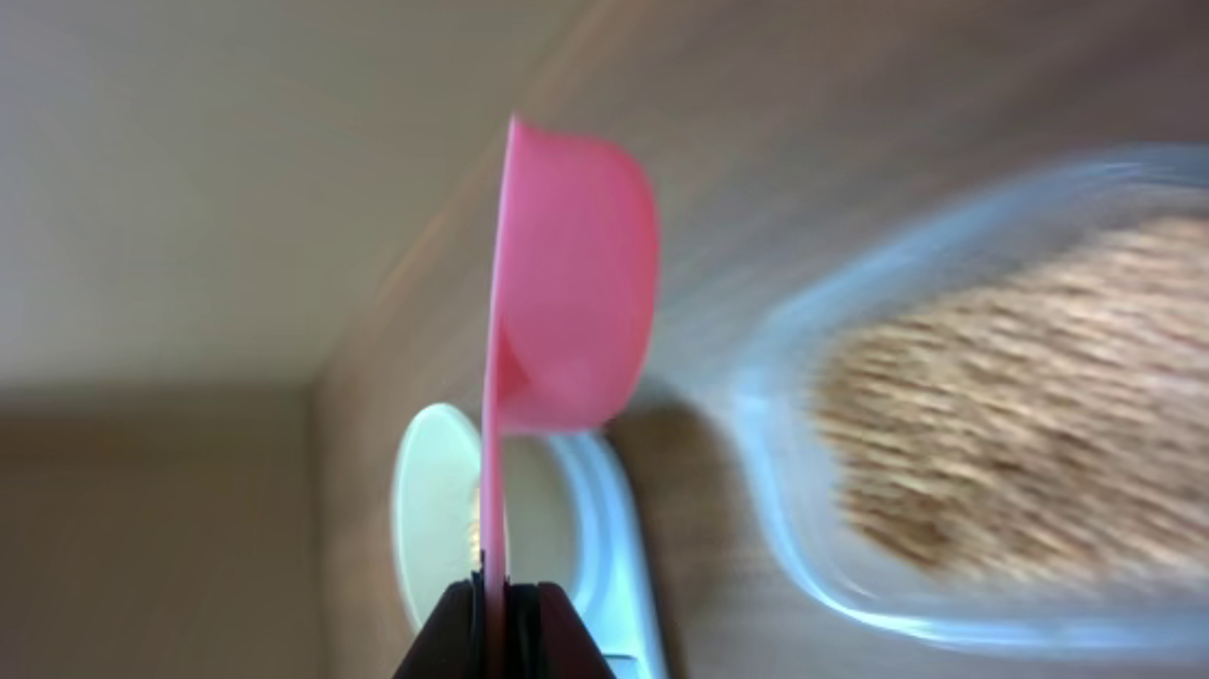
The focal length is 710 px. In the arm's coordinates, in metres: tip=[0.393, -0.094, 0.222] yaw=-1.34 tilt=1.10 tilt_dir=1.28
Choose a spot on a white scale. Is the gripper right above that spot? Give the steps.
White scale: pixel (439, 452)
Spot straight below the gripper: (1132, 493)
Gap right in the picture ≈ -0.378 m
Gap up in the picture ≈ -0.023 m, after correcting for the viewing angle (in raw pixels, the point is above the landing spot)
Picture right, in the arm's axes = (cos(yaw), sin(yaw)) = (cos(-1.34), sin(-1.34)) = (0.229, -0.973)
Picture up, in the arm's axes = (-sin(yaw), cos(yaw)) = (0.973, 0.229)
Move = gap right * picture right + gap up * picture up = -0.378 * (0.229, -0.973) + (-0.023) * (0.973, 0.229) = (-0.109, 0.363) m
New position = tip + move = (0.393, -0.094) + (-0.109, 0.363) = (0.284, 0.269) m
Distance to move = sqrt((-0.109)^2 + 0.363^2) = 0.379 m
Lined up (within 0.02 m)? 0.379 >= 0.02, so no
